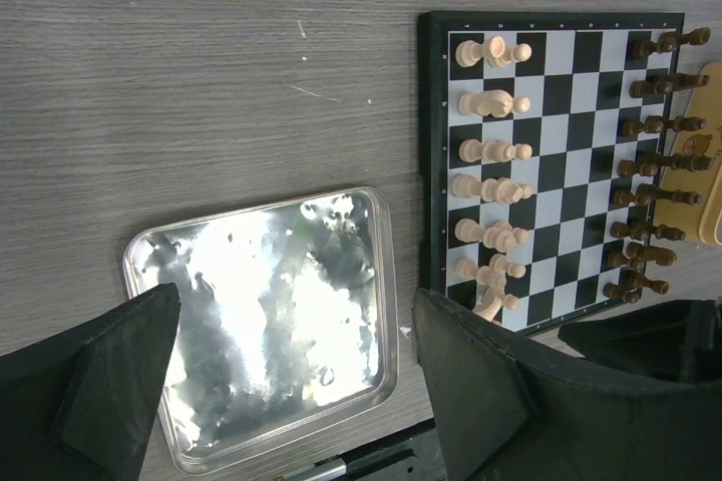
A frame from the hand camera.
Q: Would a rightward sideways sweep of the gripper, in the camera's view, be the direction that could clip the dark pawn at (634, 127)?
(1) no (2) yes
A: 2
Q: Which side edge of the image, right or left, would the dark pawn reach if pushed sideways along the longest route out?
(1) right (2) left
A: 2
